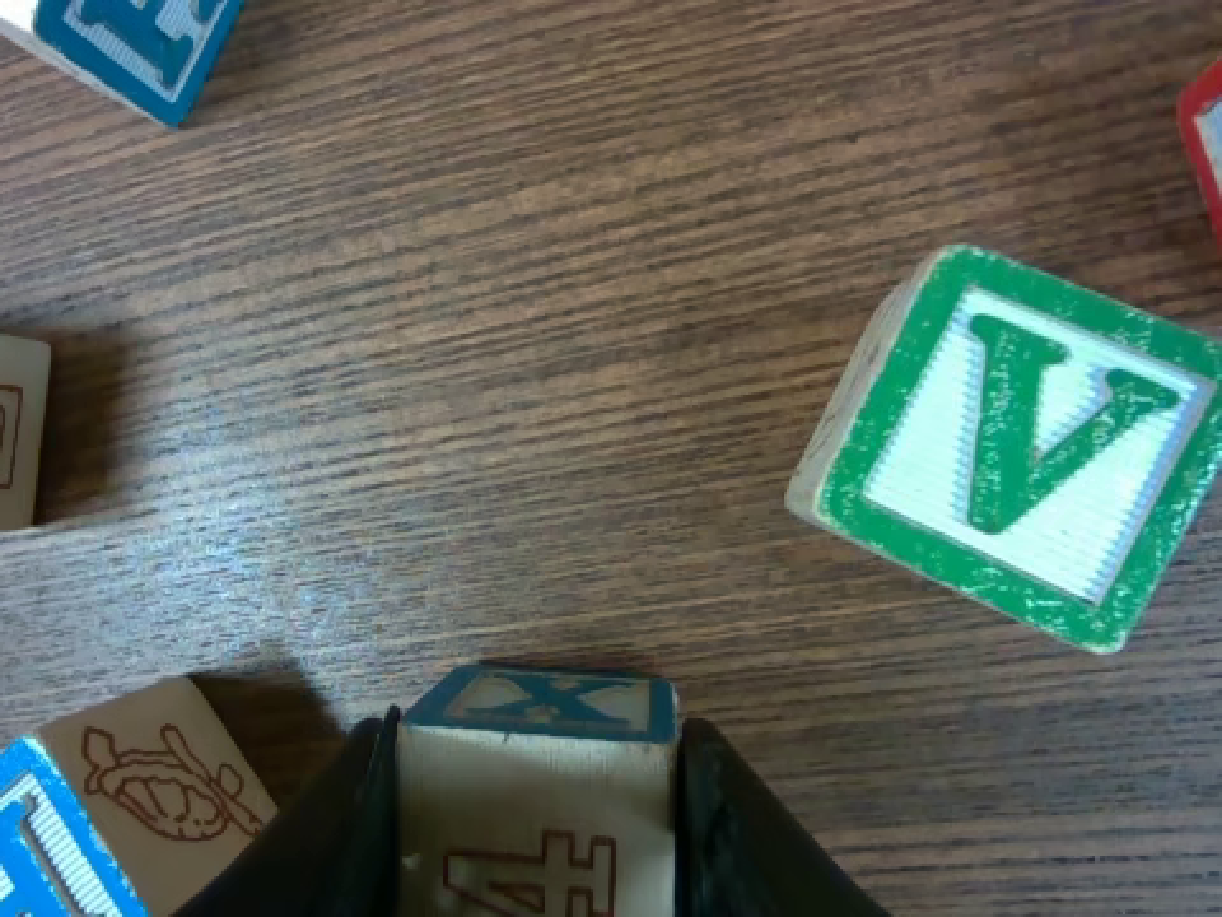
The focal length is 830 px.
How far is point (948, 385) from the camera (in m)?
0.078
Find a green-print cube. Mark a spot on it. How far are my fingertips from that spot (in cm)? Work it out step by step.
Where the fingertips would meet: at (534, 761), depth ≈ 9.5 cm
Green-print cube: at (1029, 429), depth ≈ 7.6 cm
Ahead = object depth - fingertip depth = 7.6 - 9.5 = -1.9 cm
Right of the fingertips ≈ 4.6 cm
Down from the fingertips ≈ -3.7 cm
Straight-line distance = sqrt(ahead^2 + right^2 + down^2) = sqrt((-1.9)^2 + 4.6^2 + (-3.7)^2) = 6.2 cm
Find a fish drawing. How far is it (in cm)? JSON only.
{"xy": [184, 803], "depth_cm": 10.9}
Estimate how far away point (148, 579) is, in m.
0.130
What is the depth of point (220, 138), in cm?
13.1
